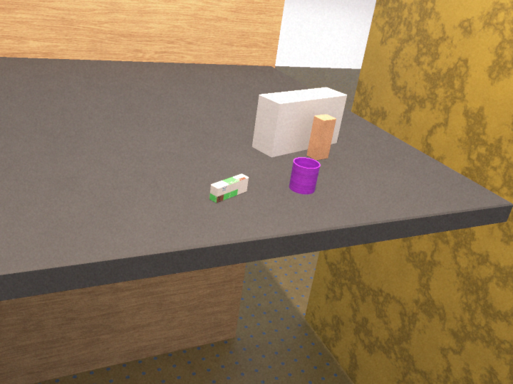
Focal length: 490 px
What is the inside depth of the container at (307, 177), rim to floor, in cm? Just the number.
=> 3.0
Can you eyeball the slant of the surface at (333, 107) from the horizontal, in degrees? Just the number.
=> 90
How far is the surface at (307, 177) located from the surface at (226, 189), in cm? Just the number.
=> 10.3
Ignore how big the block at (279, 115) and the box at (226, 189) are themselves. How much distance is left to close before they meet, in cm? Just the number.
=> 11.9
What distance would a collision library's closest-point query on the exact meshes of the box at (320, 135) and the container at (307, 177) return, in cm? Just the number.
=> 8.6
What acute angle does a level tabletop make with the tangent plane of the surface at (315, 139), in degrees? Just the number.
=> 89
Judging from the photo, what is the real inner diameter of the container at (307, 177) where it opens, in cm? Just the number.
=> 3.1
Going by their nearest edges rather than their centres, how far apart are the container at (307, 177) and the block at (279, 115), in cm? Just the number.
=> 8.1
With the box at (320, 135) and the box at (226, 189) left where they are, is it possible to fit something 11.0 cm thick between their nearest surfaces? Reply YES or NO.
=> YES.
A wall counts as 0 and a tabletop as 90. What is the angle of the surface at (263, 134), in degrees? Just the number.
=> 0
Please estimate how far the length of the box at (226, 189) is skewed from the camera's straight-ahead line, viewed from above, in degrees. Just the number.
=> 37
